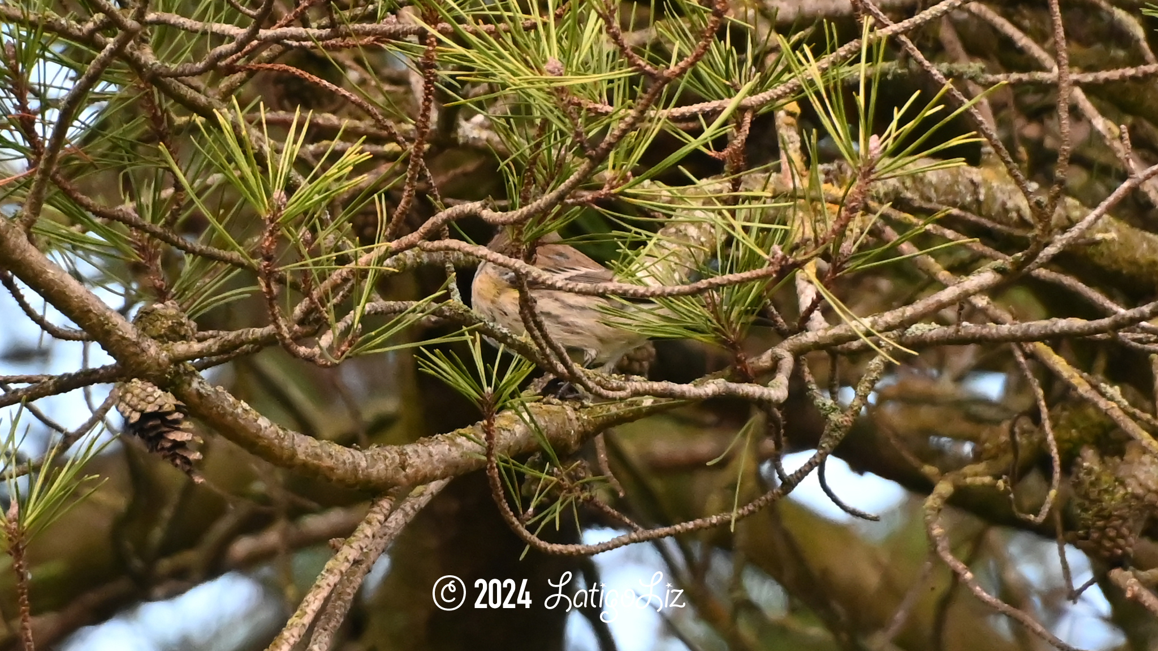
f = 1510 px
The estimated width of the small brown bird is 2 in.
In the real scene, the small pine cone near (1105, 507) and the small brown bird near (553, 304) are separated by 13 in, point to point.
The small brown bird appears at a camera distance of 35 in.
